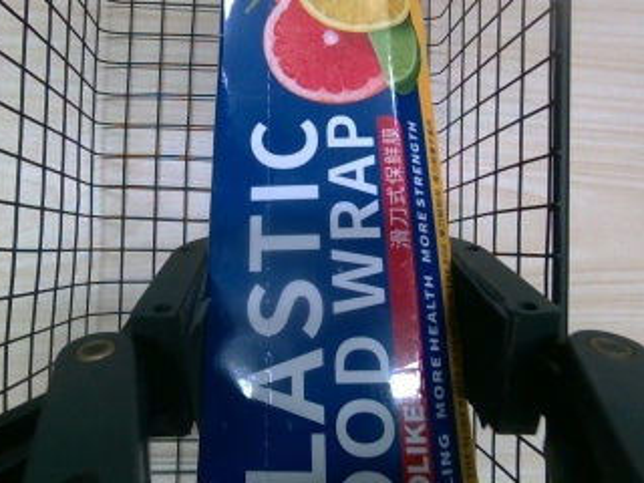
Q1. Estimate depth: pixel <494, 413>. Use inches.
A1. approx. 3.1 inches

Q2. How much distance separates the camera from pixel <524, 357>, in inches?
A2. approx. 2.9 inches

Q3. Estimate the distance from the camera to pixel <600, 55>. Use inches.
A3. approx. 8.3 inches

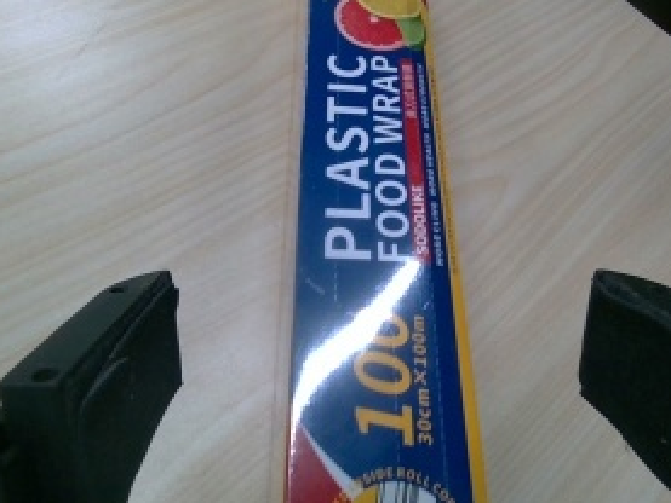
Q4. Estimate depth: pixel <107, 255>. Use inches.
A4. approx. 7.6 inches

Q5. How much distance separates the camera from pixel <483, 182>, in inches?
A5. approx. 9.7 inches

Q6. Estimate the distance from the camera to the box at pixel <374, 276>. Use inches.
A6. approx. 5.9 inches

